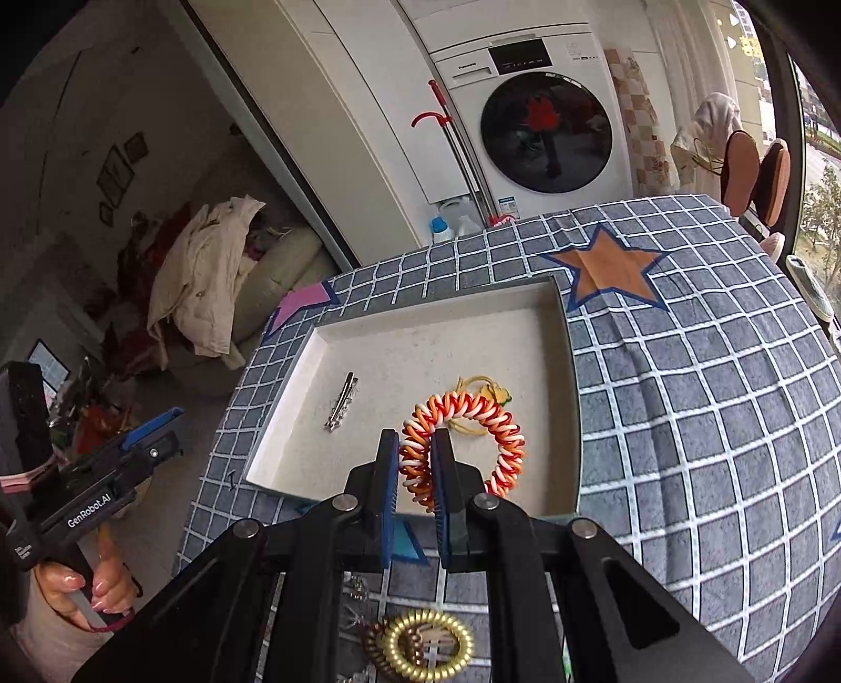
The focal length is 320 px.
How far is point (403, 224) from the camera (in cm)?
104.3
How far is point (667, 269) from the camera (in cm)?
25.1
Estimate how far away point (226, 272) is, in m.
0.987
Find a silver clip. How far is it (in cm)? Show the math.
Pixel: (348, 390)
Endpoints: (329, 431), (355, 376)
Apparent size = sqrt((355 - 329)^2 + (431 - 376)^2) = 61 px
Actual size ≈ 6.3 cm
Distance = focal length * actual size / apparent size = 320 * 6.3 / 61 = 33.0 cm
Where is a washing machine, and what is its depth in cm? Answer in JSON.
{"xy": [532, 95], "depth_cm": 77.5}
